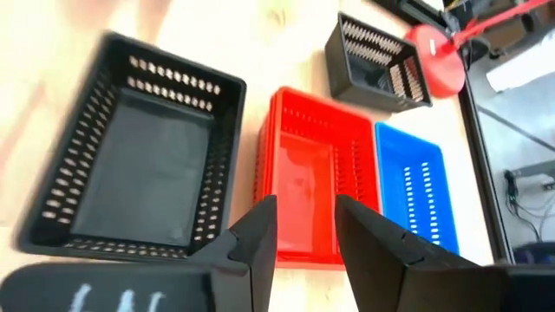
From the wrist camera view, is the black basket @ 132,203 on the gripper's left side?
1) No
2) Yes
2)
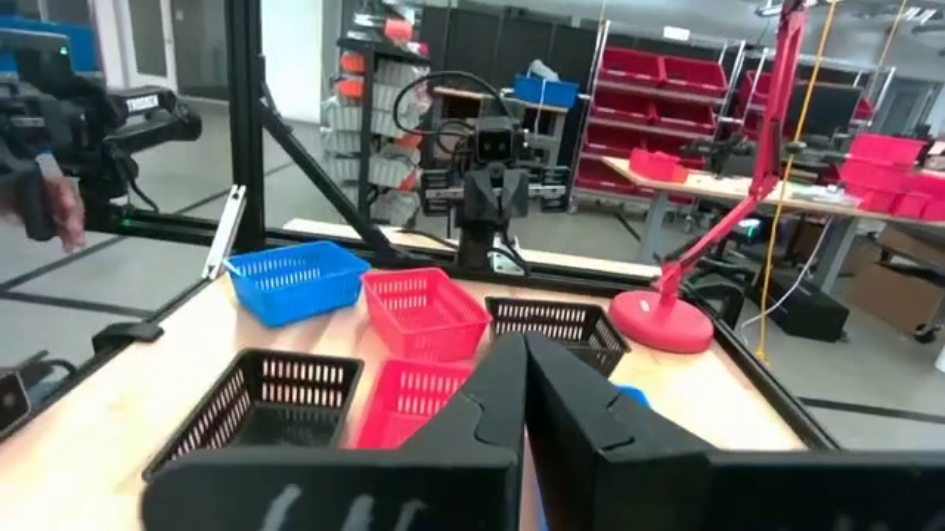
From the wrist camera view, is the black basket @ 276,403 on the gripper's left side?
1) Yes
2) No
1)
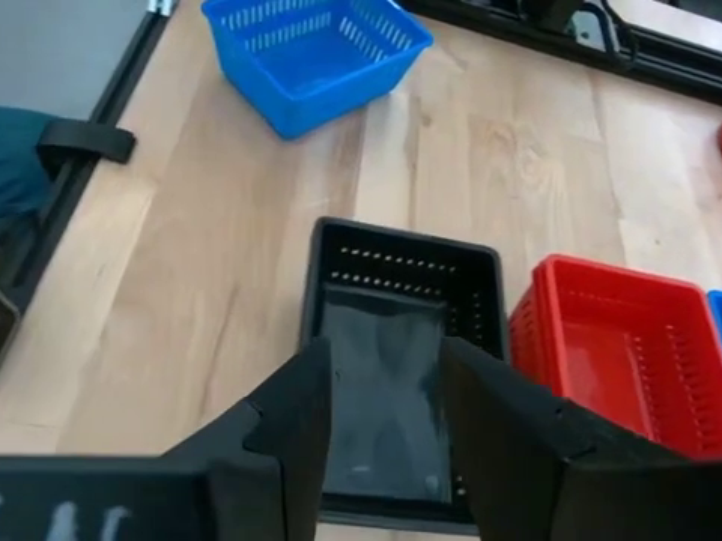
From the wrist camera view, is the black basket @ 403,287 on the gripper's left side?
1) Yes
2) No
2)
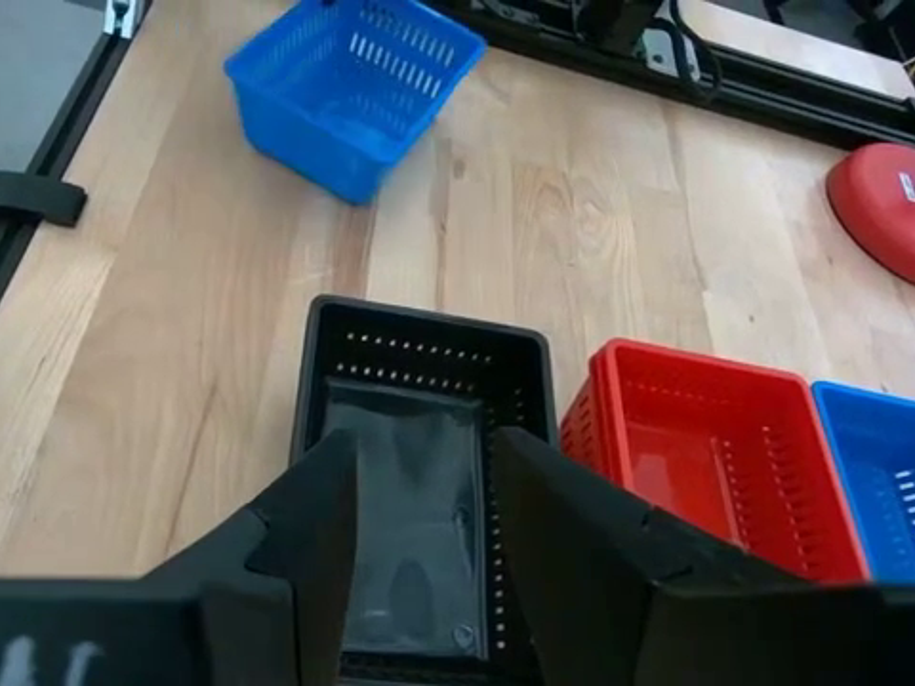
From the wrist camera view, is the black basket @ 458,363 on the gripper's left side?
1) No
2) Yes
1)
